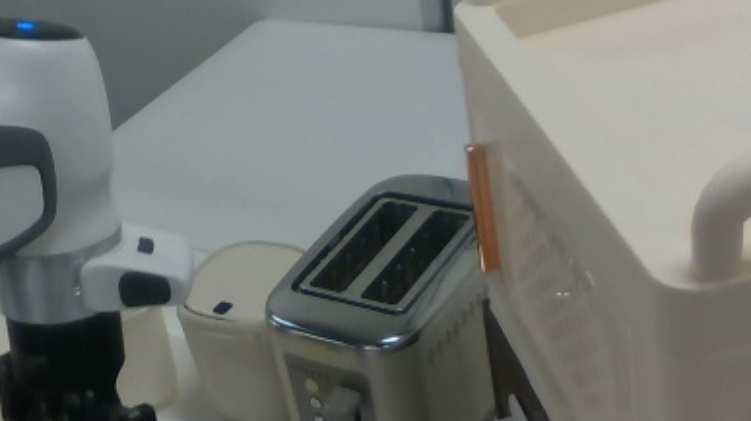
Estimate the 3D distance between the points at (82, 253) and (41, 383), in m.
0.098
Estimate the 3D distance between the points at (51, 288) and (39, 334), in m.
0.040
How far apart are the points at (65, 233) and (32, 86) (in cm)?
9.4
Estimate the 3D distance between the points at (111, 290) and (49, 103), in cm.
12.5
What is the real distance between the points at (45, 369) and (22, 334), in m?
0.027
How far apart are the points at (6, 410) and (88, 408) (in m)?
0.108
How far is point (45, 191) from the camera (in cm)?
66.5
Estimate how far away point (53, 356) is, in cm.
74.3
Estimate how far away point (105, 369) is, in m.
0.760
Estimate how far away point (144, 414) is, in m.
0.756
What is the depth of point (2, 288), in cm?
72.8
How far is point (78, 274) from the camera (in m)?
0.717
